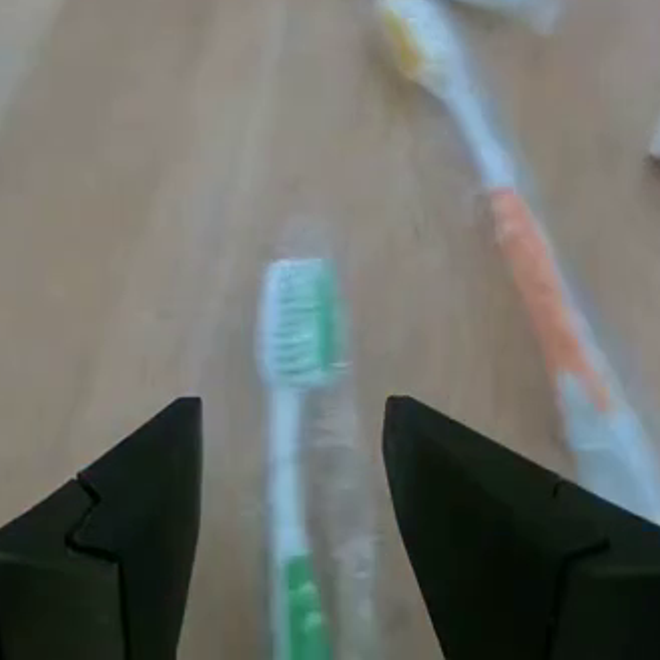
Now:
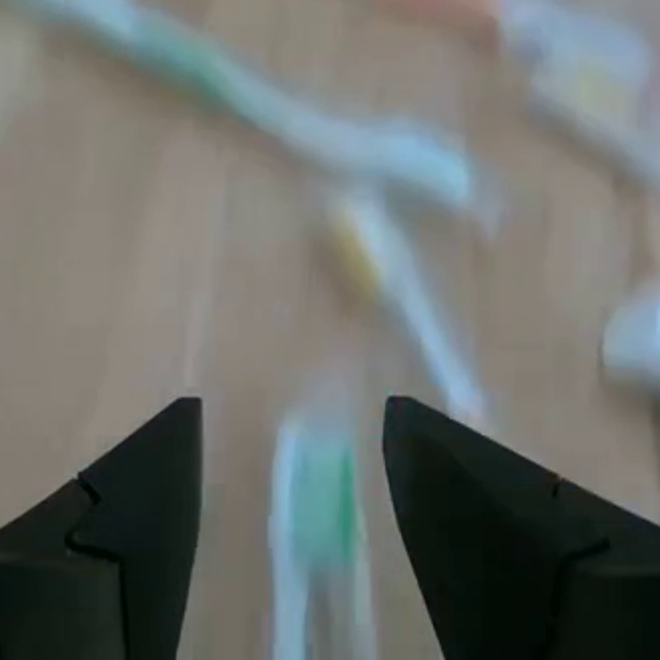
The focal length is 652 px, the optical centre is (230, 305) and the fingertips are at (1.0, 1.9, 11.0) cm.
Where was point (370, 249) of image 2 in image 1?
[419, 46]
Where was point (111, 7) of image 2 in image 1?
out of view
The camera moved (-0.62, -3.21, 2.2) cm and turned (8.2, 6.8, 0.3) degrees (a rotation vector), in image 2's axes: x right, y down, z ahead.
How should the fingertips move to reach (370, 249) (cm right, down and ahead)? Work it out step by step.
Same point in image 1: (419, 46)
Lens distortion: small
Without the rotation = (419, 46) rotated by (-8.2, -6.8, -0.3) degrees = (330, 153)
Shift in y = 153 - 249 = -96 px
Pixels from centre = 153 - 305 = -152 px
Depth = (focal length × move down - pixels from centre × move ahead) / shift = (652 × (-3.21) - (-152) × 2.2) / (-96) = (-2092.92 - (-334.4)) / (-96) = -1758.52 / (-96) = 18.3 cm
Right of the camera = (x - centre x) × depth / focal length = (370 - 230) × 18.3 / 652 = 3.9 cm
Down from the camera = (y - centre y) × depth / focal length = (249 - 305) × 18.3 / 652 = -1.6 cm
From the fingertips = (right, down, depth) - fingertips = (3.9, -1.6, 18.3) - (1.0, 1.9, 11.0) = (2.9, -3.5, 7.3) cm
If I closed now, would that point be between the fingertips? no
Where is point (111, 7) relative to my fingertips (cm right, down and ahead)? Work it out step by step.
Same point in image 1: out of view, so can't triangulate
Depth by eye ≈ 21.1 cm
Right of the camera = (x - centre x) × depth / focal length = (111 - 230) × 21.1 / 652 = -3.9 cm
Down from the camera = (y - centre y) × depth / focal length = (7 - 305) × 21.1 / 652 = -9.6 cm
From the fingertips = (right, down, depth) - fingertips = (-3.9, -9.6, 21.1) - (1.0, 1.9, 11.0) = (-4.9, -11.5, 10.1) cm
If I closed now, would that point be between the fingertips? no
